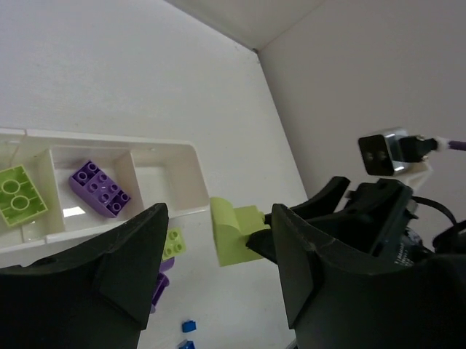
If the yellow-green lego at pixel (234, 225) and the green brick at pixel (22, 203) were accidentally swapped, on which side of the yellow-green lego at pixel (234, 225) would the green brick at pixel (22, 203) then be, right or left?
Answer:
right
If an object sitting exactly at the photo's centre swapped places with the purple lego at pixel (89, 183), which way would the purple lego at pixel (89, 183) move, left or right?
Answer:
right
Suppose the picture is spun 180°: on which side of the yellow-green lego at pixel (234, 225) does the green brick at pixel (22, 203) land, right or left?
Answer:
right
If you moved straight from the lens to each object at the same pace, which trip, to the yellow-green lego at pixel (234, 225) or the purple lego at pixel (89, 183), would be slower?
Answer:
the purple lego
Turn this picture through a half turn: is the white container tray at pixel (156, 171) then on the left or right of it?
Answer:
right
